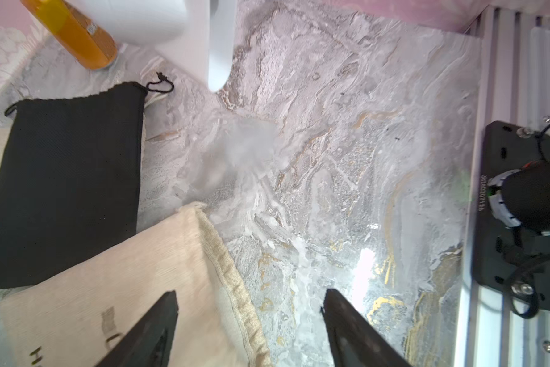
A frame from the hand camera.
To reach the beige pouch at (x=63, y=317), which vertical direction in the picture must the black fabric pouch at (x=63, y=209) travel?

down

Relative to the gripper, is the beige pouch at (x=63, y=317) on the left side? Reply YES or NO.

YES

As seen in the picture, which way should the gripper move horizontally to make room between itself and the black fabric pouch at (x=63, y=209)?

right

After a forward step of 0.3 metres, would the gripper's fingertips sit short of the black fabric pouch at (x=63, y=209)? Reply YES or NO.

NO

